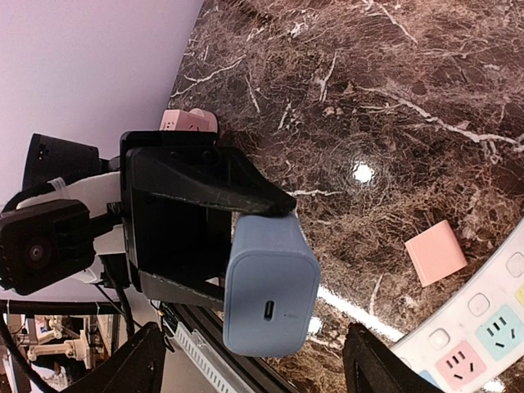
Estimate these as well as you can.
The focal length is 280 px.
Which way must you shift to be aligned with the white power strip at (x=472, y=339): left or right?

right

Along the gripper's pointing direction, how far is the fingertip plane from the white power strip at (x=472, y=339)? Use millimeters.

27

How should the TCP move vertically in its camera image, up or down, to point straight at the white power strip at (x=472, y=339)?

down

